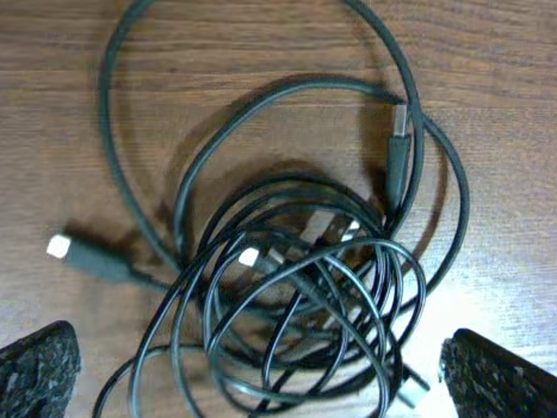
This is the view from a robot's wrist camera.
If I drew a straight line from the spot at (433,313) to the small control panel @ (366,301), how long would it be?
small control panel not found

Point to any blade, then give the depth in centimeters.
not in frame

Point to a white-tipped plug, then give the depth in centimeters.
(65,246), 14.8 cm

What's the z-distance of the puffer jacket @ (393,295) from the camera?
no puffer jacket visible

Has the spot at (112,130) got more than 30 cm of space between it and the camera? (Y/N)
N

